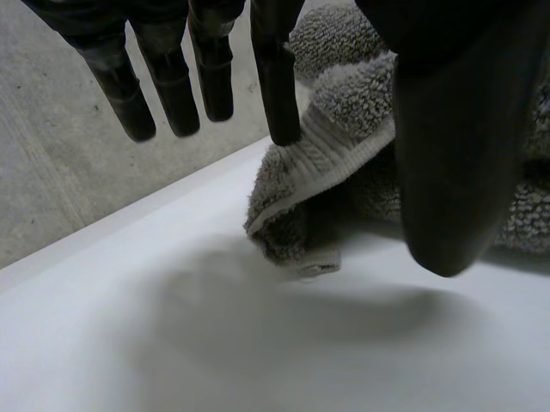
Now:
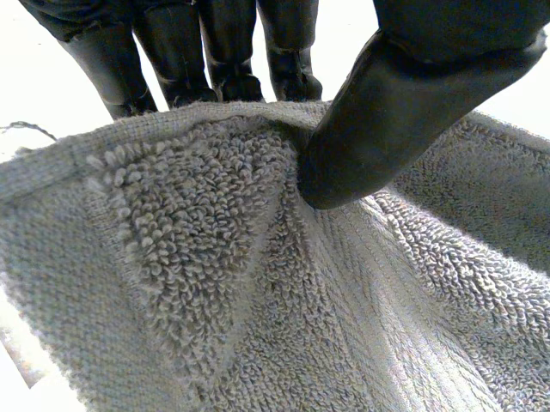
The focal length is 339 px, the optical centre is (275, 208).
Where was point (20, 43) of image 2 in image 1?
out of view
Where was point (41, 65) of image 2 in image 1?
out of view
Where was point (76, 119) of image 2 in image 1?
out of view
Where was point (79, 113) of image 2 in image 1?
out of view
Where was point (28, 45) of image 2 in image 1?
out of view
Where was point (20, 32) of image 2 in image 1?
out of view
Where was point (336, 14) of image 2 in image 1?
out of view
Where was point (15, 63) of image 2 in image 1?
out of view
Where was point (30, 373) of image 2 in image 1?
out of view
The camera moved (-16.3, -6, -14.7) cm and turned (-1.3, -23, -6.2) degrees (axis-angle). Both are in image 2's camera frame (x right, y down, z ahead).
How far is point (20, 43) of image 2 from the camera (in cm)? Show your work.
Match in image 1: out of view, so can't triangulate
Depth ≈ 50.9 cm
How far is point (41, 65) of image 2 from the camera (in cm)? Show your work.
Match in image 1: out of view, so can't triangulate
Depth ≈ 52.0 cm
